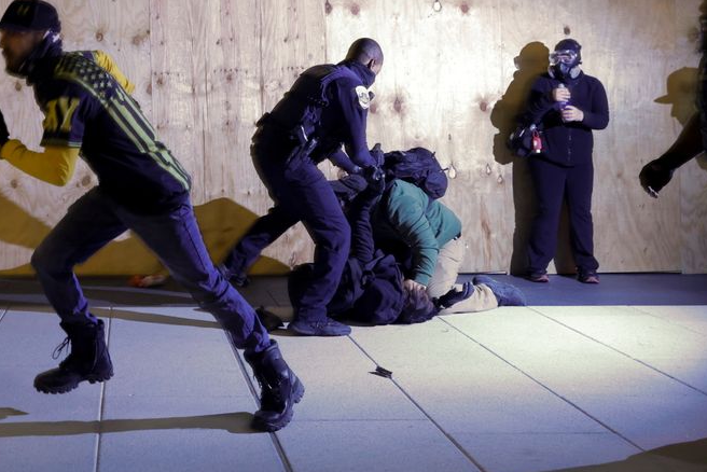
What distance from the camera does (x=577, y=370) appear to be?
4945 millimetres

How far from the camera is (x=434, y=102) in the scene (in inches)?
325

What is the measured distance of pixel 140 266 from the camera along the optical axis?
8.03m

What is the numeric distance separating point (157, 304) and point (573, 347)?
2.82 m

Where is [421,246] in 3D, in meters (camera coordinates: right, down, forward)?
(0.40, 0.06, 5.89)

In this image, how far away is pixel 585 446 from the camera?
369cm

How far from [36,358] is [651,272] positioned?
215 inches

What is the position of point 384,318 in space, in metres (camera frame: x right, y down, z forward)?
(0.19, 0.50, 6.03)

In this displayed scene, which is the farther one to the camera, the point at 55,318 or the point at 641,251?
the point at 641,251

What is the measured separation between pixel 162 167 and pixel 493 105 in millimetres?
5005

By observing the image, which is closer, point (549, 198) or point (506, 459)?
point (506, 459)

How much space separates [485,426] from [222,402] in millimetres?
1118

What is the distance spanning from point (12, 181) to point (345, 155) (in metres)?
2.86

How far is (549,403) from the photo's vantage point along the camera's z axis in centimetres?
430

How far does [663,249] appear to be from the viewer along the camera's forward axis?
8.57 metres

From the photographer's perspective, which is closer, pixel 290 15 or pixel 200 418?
pixel 200 418

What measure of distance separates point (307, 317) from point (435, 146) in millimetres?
2980

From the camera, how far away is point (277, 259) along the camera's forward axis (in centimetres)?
824

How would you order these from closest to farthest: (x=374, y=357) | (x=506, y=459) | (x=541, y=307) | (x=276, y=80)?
(x=506, y=459) < (x=374, y=357) < (x=541, y=307) < (x=276, y=80)

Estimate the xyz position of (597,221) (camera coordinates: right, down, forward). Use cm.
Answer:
(208, -12, 849)

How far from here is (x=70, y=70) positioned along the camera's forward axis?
363 cm

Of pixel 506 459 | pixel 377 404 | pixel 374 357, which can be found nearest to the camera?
pixel 506 459

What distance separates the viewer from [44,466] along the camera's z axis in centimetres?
334
